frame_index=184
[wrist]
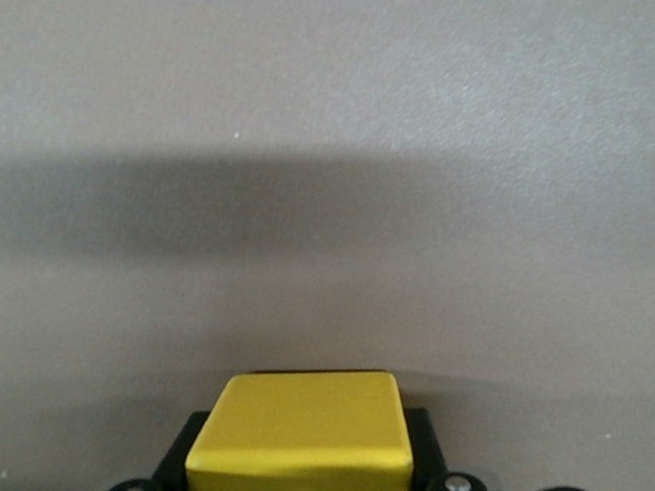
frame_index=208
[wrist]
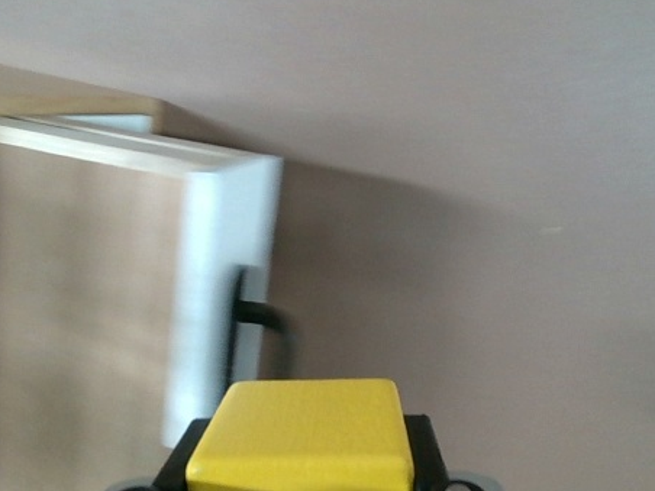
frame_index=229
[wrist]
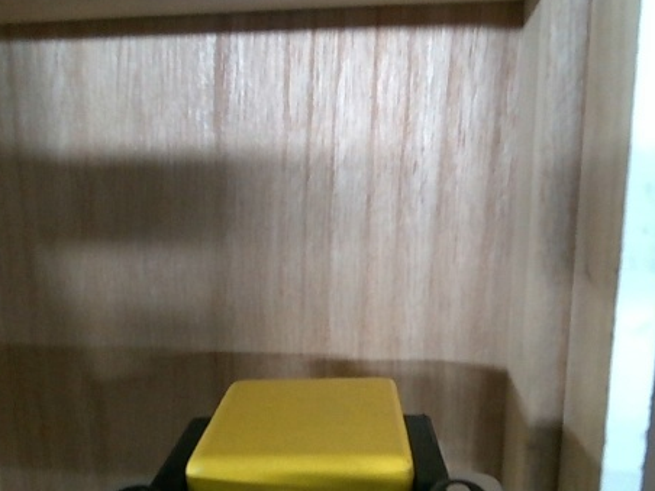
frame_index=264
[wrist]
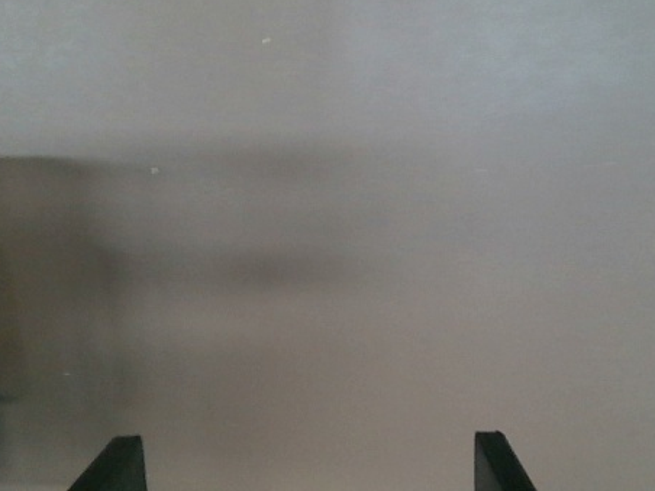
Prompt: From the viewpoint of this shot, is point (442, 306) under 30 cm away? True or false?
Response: False

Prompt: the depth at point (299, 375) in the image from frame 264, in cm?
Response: Around 55.2 cm.

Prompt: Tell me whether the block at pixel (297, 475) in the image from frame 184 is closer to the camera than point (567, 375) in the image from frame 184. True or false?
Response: True

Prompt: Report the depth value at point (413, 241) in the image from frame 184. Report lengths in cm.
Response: Close to 15.9 cm.

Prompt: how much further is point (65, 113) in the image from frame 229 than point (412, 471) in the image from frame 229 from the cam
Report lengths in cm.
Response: Point (65, 113) in the image from frame 229 sits 5.9 cm further back.

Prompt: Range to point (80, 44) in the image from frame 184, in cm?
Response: I'd estimate 15.7 cm.

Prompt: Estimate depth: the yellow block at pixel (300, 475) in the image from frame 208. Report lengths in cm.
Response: 11.8 cm, roughly.

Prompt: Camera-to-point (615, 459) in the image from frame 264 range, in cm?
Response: Roughly 53.3 cm.

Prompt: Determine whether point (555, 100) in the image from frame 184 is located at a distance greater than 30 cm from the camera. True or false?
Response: False

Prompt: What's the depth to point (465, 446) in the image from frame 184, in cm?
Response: Roughly 16.7 cm from the viewpoint.

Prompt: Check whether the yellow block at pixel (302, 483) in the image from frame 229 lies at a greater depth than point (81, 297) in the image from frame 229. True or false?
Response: False

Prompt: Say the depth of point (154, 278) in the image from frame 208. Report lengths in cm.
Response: 26.3 cm.

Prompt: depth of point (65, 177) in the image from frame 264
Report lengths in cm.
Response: I'd say 52.8 cm.

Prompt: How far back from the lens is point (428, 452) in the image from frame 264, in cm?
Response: 55.6 cm from the camera.

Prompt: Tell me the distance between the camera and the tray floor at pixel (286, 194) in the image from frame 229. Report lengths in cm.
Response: Looks like 17.0 cm.

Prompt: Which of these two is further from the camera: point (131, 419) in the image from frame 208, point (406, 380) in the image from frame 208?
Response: Probably point (406, 380) in the image from frame 208.

